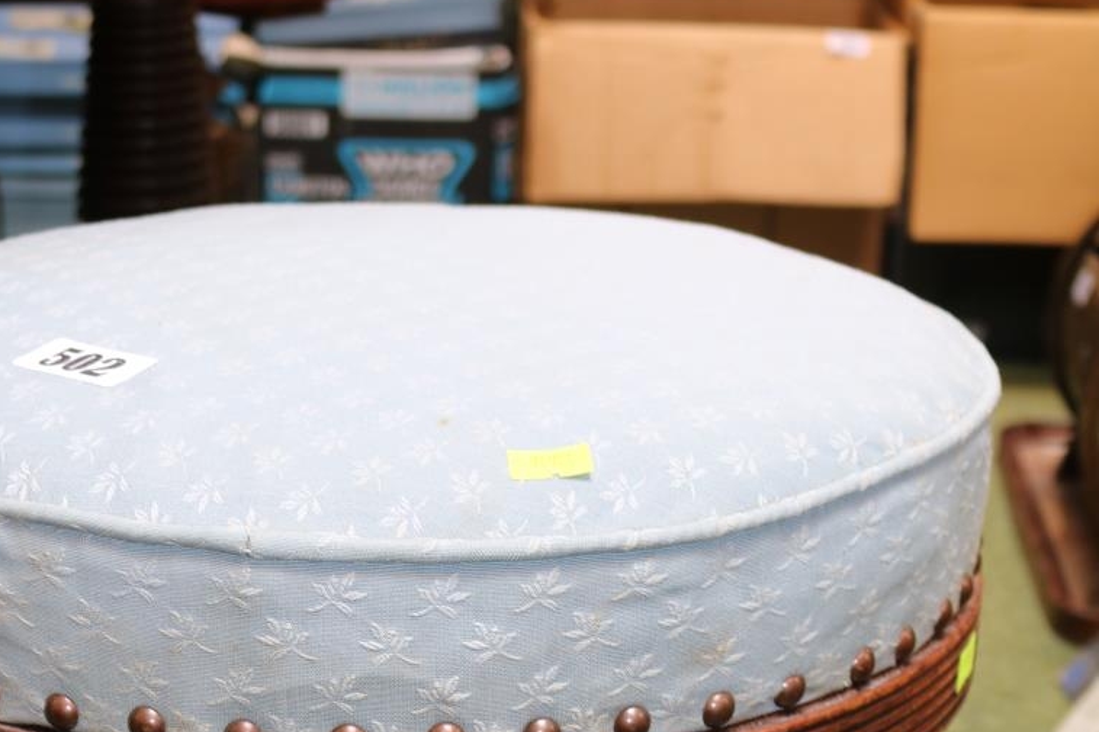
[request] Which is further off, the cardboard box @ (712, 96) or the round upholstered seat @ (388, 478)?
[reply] The cardboard box
